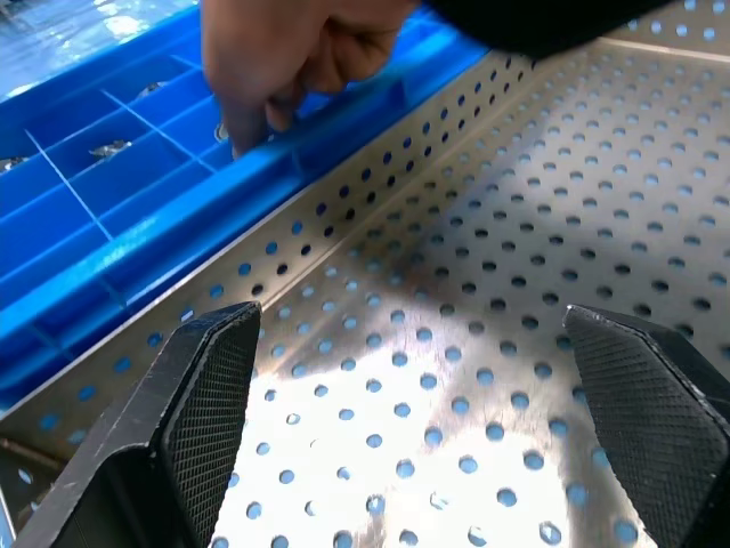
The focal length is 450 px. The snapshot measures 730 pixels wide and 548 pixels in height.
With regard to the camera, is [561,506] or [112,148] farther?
[112,148]

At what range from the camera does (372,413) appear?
163 mm

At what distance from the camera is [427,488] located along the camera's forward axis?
14.4 centimetres

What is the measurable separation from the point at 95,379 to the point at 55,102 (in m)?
0.241

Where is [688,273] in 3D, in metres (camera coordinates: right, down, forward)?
(0.133, -0.002, 0.179)

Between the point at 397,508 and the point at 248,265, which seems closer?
the point at 397,508

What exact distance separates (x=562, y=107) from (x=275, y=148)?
0.182 m

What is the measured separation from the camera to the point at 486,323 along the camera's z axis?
17.9 cm

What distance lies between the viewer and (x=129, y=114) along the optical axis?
0.289 meters

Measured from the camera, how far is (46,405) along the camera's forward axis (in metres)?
0.151

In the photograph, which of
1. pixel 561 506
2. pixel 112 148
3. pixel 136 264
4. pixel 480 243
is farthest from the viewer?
pixel 112 148

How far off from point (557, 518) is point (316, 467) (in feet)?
0.252

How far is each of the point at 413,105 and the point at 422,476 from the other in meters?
0.170

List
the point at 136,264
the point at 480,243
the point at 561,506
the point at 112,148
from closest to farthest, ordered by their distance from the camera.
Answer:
1. the point at 561,506
2. the point at 136,264
3. the point at 480,243
4. the point at 112,148

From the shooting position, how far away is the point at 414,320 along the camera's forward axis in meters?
0.186

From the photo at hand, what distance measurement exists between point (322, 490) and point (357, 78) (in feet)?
0.519

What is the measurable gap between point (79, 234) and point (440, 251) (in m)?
0.168

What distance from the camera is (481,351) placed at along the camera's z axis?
17.1cm

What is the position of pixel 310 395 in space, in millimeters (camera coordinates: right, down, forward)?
(-18, 45, 173)

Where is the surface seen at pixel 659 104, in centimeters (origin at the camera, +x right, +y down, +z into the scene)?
(17.3, -10.0, 25.4)

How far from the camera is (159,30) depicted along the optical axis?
32.9 cm

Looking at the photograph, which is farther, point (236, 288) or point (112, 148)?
point (112, 148)

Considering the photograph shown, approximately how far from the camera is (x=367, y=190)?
22.2 cm
